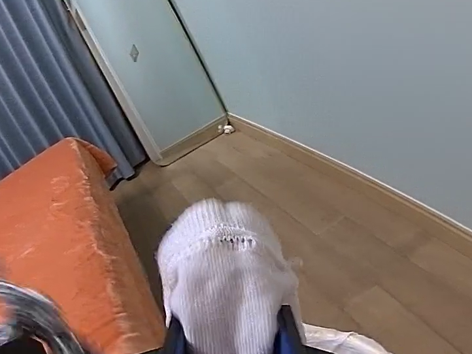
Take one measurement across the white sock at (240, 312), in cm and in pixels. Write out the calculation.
Real size ≈ 3.5 cm
Edges: (185, 333), (296, 292)
Size in pixels = √((296 - 185)² + (333 - 292)²) = 118 px
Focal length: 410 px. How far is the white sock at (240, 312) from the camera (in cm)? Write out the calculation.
Distance = focal length · real size / size in pixels = 410 · 3.5 / 118 = 12.2 cm
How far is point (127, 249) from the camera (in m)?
0.96
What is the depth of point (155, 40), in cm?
200.2
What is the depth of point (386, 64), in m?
0.90
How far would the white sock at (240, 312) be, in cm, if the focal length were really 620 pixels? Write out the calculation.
Distance = focal length · real size / size in pixels = 620 · 3.5 / 118 = 18.4 cm
